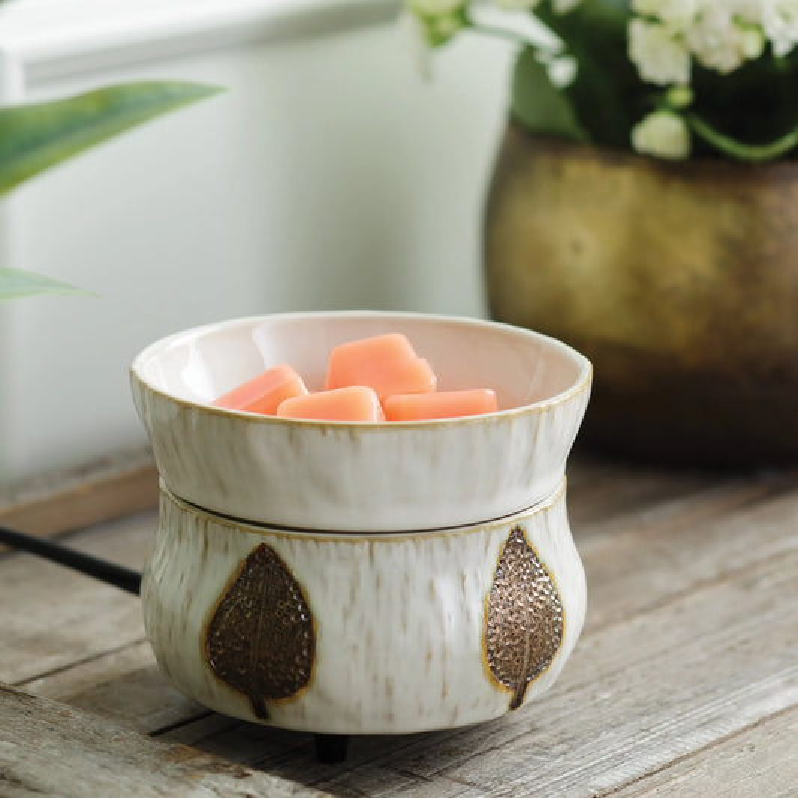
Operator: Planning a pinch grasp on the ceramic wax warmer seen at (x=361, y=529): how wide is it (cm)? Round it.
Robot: 12 cm
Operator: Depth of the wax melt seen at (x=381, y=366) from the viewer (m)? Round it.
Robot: 0.65 m
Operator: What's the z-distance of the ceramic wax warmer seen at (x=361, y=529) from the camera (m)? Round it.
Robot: 0.60 m
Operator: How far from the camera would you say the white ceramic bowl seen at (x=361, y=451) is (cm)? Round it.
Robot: 59 cm
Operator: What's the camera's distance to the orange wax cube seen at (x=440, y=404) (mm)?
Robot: 631 mm
